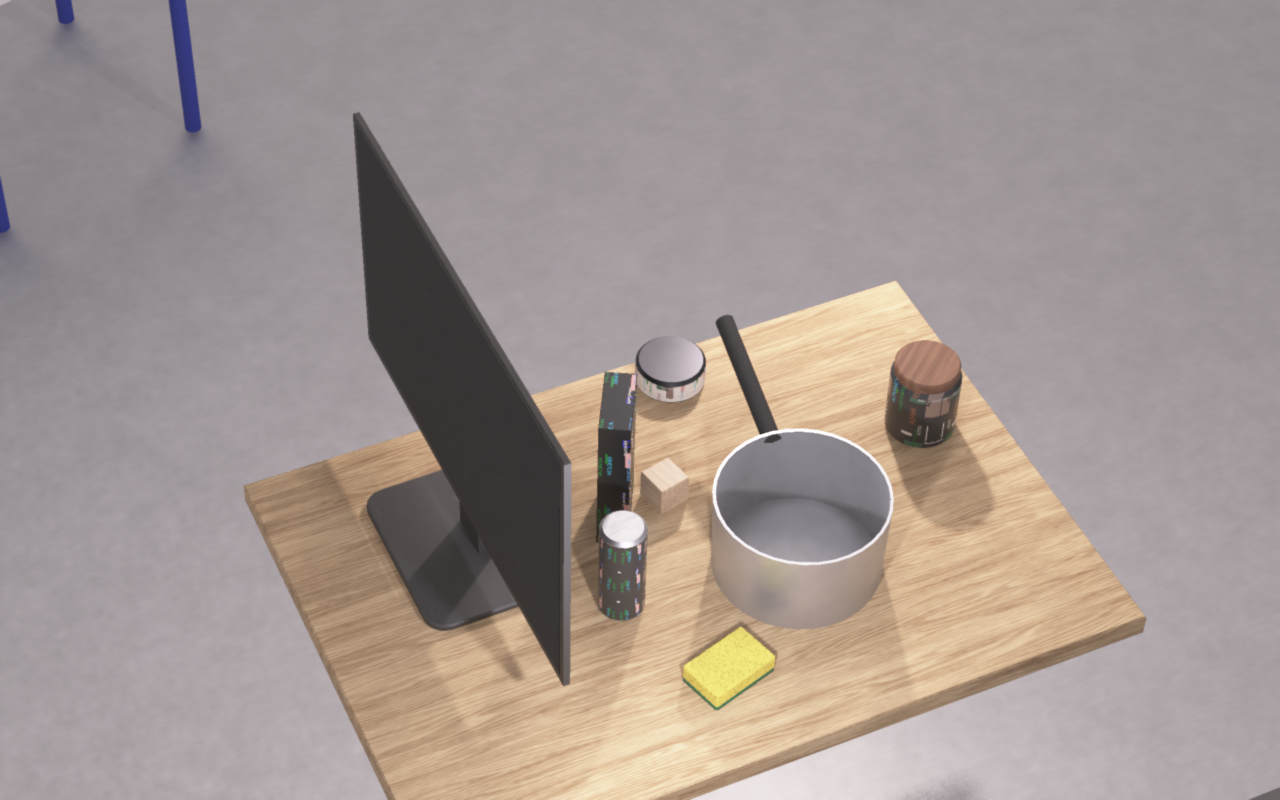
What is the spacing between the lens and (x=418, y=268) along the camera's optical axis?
2902 mm

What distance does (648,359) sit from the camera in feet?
10.695

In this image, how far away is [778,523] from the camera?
3127 millimetres

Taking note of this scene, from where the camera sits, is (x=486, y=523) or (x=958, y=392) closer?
(x=486, y=523)

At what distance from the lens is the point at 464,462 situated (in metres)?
2.971

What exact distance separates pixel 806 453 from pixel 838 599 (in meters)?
0.190

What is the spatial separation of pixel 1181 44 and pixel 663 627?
7.239 feet

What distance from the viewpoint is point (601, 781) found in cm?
287.9

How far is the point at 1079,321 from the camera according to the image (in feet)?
14.220

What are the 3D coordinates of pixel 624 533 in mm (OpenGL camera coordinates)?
(-17, -144, -2941)

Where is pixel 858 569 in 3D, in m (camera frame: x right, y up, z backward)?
(0.239, -0.185, -2.979)

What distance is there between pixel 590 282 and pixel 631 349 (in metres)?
0.163

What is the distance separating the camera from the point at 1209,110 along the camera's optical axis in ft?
15.410

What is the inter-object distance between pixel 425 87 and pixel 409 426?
31.34 inches

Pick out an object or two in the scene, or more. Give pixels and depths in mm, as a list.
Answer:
- can [670, 369]: 3249 mm
- monitor [473, 428]: 2891 mm

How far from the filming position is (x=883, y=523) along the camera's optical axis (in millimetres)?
3060

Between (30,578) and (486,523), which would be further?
(30,578)

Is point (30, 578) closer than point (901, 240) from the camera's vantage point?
Yes
